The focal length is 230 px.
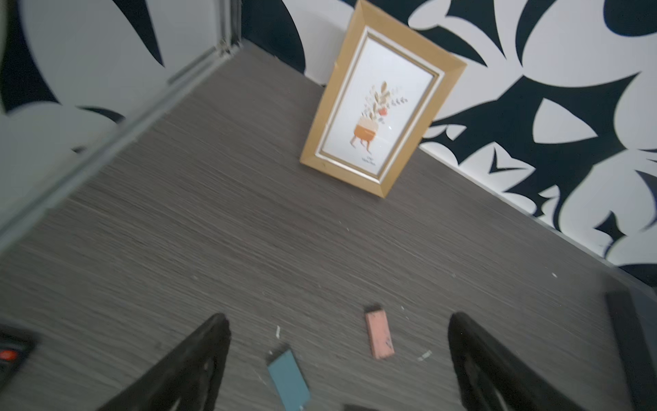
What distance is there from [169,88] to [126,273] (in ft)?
0.84

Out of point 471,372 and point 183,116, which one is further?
point 183,116

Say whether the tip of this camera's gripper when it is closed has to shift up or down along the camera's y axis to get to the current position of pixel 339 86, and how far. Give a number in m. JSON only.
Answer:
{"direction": "up", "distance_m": 0.184}

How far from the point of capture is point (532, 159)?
0.47 m

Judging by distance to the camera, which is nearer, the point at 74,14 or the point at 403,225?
the point at 74,14

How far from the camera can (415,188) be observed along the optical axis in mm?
422

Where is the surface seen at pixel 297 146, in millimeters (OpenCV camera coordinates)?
(-59, -77, 368)

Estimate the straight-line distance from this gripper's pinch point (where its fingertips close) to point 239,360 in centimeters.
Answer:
18.2

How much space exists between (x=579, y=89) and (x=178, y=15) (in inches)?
24.63

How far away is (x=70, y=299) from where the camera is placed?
0.20 metres

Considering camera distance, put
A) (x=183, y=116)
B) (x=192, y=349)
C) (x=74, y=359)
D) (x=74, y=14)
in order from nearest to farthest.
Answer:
(x=192, y=349) < (x=74, y=359) < (x=74, y=14) < (x=183, y=116)

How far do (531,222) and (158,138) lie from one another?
71.3 centimetres

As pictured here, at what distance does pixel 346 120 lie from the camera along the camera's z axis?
31.8cm

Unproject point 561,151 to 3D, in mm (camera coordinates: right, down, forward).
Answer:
(434, -83, 437)

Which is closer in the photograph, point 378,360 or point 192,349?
point 192,349

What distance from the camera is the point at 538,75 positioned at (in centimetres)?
36.7

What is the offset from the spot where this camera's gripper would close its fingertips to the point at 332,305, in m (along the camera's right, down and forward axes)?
(-0.002, 0.071, 0.180)

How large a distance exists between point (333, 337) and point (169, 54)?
440mm

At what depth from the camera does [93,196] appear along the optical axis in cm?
24.1

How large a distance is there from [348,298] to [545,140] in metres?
0.46

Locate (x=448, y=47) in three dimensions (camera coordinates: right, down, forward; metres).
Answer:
(0.184, -0.229, 0.372)

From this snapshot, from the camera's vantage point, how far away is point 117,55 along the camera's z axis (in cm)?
28.1

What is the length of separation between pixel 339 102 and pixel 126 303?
1.003 feet

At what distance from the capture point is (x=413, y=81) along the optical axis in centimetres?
29.5

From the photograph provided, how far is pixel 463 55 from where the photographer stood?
14.79 inches

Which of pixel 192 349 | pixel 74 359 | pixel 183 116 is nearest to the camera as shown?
pixel 192 349

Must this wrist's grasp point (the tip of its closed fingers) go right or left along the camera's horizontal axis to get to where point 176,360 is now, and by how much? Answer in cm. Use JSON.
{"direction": "left", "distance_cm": 4.7}
